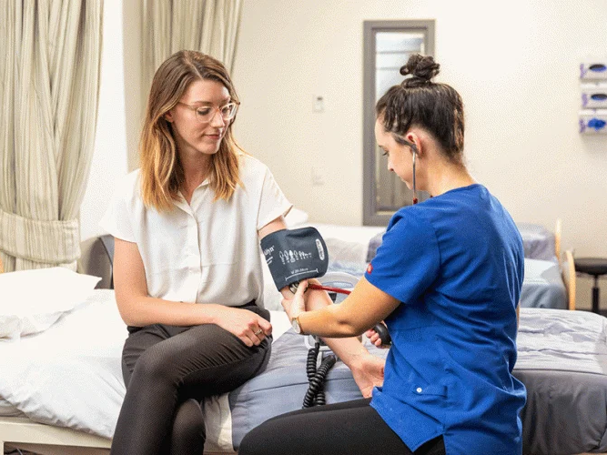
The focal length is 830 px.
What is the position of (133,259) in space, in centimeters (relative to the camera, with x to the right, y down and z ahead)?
(-44, 8, 217)

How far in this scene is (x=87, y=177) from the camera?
3.34 metres

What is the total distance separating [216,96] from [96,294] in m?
1.29

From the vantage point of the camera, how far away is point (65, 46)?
313 centimetres

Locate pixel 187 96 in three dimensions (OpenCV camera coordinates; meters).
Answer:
(-0.29, -0.33, 2.12)

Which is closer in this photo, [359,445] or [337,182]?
[359,445]

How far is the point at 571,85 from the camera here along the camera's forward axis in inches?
210

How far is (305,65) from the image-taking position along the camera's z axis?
5594mm

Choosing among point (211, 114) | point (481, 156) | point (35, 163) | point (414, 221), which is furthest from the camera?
point (481, 156)

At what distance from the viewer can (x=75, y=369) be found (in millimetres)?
2302

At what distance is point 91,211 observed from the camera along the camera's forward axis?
155 inches

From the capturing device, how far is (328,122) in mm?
5600

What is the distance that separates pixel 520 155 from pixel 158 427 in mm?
4074

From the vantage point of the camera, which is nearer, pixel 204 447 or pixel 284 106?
pixel 204 447

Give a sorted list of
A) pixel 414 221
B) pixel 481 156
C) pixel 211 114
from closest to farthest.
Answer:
pixel 414 221 → pixel 211 114 → pixel 481 156

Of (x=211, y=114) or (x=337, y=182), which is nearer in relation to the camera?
(x=211, y=114)

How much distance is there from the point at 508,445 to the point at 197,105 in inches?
43.9

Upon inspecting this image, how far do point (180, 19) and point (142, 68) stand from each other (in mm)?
390

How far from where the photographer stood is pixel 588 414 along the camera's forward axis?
2.05m

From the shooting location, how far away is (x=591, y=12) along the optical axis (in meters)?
5.25

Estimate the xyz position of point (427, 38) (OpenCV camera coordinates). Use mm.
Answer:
(812, -1239, 5452)

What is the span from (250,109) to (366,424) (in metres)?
4.23

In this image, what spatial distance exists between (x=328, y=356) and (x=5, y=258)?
150cm
